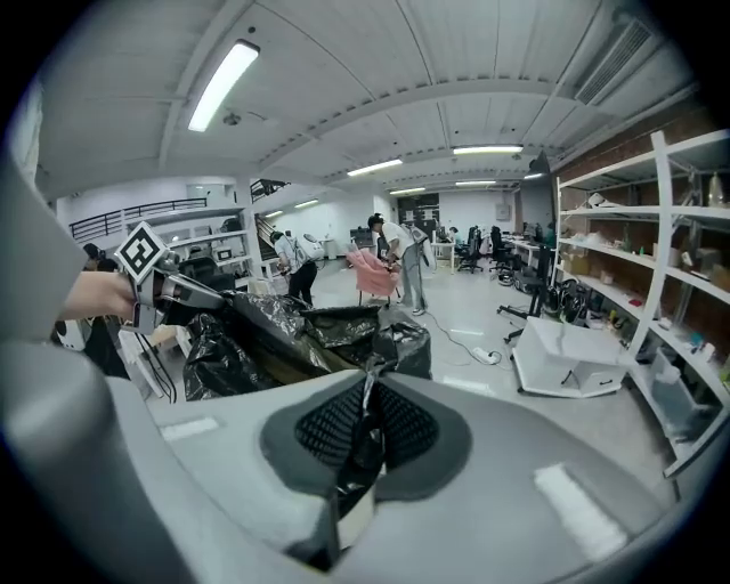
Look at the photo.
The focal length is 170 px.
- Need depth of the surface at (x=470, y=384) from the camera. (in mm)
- Roughly 1116 mm.
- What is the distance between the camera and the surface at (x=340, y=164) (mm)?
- Roughly 3623 mm.
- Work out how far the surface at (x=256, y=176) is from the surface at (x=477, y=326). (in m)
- Roughly 4.675 m.
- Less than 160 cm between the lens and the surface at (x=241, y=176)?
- No.
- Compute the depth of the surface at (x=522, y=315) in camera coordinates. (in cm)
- Roughly 171.7 cm.
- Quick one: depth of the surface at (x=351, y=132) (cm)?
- Roughly 234.1 cm.
